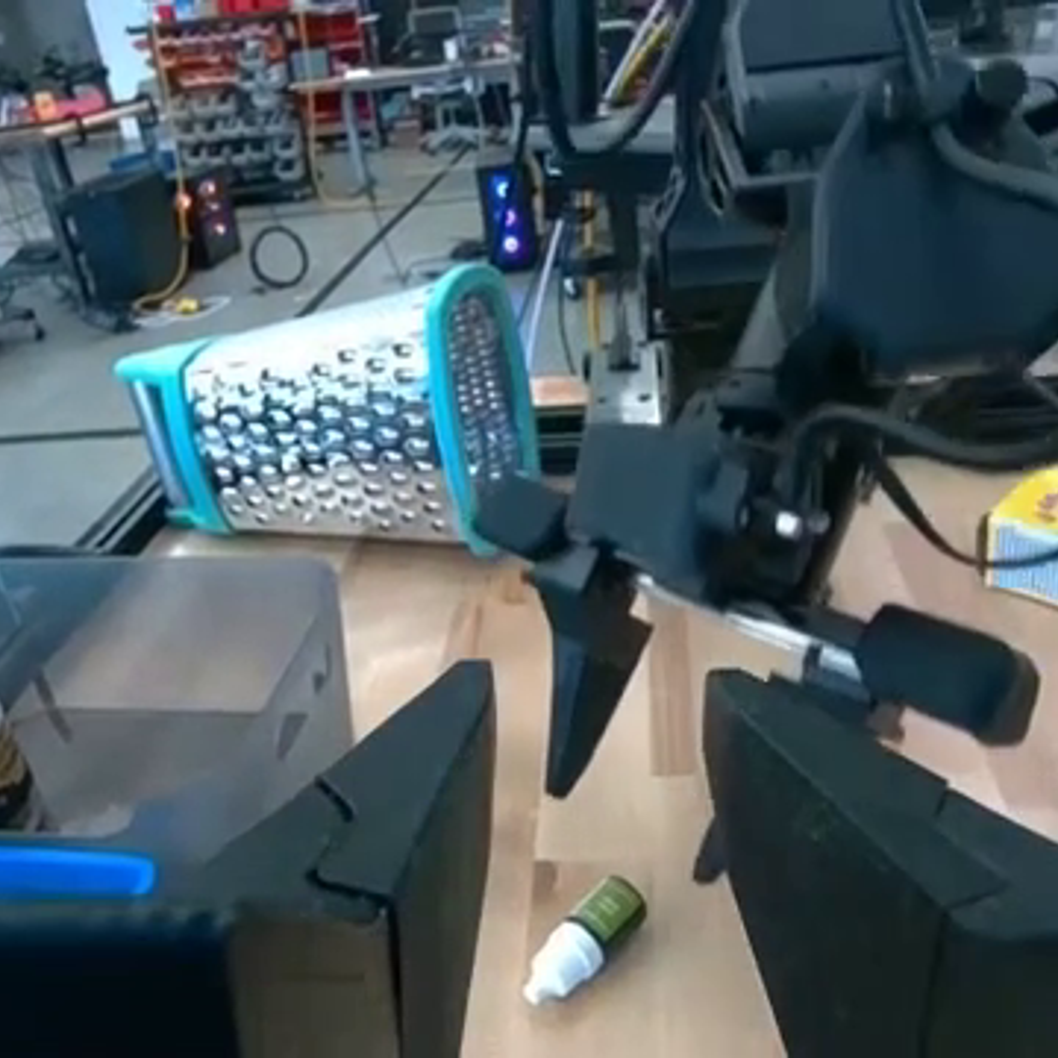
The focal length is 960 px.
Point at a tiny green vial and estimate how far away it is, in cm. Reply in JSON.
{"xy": [606, 915], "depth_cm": 30.8}
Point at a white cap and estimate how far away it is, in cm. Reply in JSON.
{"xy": [568, 959], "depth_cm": 29.8}
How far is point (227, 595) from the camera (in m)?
0.416
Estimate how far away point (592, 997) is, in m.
0.302
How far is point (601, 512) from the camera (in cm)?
27.0
